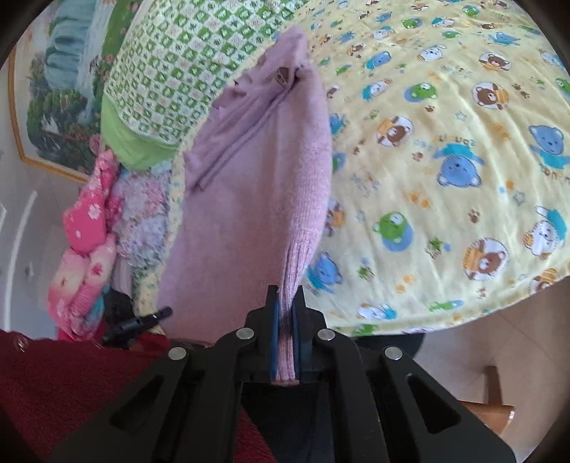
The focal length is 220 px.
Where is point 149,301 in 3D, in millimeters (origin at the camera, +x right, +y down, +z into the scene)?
(-512, 251, 702)

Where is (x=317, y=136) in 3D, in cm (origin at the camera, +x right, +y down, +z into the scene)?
(2.8, -8.2, 16.7)

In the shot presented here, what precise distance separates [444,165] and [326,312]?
15.1cm

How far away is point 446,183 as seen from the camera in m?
0.11

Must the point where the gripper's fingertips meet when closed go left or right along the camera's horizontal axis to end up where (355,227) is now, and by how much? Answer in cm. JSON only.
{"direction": "right", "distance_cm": 5.3}

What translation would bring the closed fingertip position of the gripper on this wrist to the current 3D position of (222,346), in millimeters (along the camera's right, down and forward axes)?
(-23, 4, -58)

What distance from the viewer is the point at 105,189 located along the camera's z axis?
728 mm

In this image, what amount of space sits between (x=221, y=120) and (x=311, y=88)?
0.33 m

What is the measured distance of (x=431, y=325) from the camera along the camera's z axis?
13.5 centimetres

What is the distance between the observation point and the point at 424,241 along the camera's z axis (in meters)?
0.12

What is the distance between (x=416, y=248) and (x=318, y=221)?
6.8 cm

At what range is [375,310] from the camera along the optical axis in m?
0.15

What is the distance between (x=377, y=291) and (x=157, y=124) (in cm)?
87.8

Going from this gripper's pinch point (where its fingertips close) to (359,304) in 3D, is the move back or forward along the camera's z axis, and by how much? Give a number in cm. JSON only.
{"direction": "forward", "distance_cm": 3.1}

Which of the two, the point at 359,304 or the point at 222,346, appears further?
the point at 359,304

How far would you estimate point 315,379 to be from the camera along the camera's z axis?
67mm

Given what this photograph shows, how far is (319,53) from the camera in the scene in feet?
0.94

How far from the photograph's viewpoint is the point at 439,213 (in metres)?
0.11

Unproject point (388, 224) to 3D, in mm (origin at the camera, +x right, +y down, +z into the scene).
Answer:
(72, -7, 137)

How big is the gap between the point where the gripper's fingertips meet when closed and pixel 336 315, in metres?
0.08

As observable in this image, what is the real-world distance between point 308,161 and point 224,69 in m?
0.62

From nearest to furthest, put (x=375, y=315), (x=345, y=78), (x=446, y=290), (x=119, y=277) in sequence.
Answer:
1. (x=446, y=290)
2. (x=375, y=315)
3. (x=345, y=78)
4. (x=119, y=277)

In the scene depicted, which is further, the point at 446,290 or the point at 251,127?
the point at 251,127

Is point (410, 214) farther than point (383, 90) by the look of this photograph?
No

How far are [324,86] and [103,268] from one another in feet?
3.01

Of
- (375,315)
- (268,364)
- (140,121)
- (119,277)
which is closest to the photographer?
(268,364)

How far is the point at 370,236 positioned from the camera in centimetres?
14.7
